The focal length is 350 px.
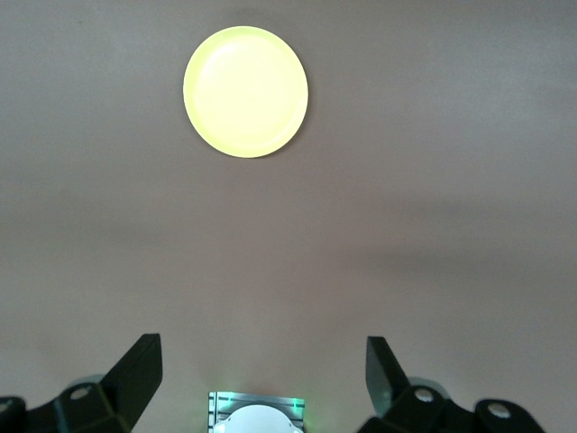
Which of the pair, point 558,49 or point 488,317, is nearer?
point 558,49

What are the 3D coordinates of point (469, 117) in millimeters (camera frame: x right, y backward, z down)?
(276, -537, -155)

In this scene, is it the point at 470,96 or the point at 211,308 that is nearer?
the point at 470,96

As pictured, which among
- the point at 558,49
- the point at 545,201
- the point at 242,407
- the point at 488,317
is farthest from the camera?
the point at 242,407

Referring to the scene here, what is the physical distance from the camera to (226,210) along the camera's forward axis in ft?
1.935

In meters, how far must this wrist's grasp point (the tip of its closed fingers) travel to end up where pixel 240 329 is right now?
0.523

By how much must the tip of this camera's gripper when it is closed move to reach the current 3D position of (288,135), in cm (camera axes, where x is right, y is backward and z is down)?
(0.8, -37.4, -18.6)

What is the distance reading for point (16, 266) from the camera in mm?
629

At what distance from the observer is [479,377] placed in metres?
0.676

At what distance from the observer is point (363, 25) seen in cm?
50.3

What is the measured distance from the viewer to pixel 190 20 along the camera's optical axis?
0.506m

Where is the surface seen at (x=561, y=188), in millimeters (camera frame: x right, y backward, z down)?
(443, -566, -47)

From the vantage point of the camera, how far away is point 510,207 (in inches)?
22.68

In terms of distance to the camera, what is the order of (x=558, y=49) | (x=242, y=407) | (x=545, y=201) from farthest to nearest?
(x=242, y=407) > (x=545, y=201) > (x=558, y=49)

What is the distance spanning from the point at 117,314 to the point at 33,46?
1.522 ft

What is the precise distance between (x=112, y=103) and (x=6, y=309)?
0.453 meters

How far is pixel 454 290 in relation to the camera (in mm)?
623

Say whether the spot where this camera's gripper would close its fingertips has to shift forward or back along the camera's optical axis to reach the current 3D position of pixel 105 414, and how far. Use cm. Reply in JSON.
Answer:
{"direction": "back", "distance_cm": 6.6}

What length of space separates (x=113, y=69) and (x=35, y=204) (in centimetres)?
27.2

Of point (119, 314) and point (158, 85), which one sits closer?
point (158, 85)

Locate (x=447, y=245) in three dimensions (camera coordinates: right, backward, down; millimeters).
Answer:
(270, -598, 48)

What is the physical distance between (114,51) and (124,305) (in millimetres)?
435

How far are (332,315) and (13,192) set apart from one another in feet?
1.953

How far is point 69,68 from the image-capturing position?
1.735ft

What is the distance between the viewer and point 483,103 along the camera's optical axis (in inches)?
20.86

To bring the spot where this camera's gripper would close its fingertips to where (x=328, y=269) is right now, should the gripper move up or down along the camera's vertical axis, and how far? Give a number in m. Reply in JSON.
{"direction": "down", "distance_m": 0.031}

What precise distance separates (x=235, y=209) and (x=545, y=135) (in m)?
0.508
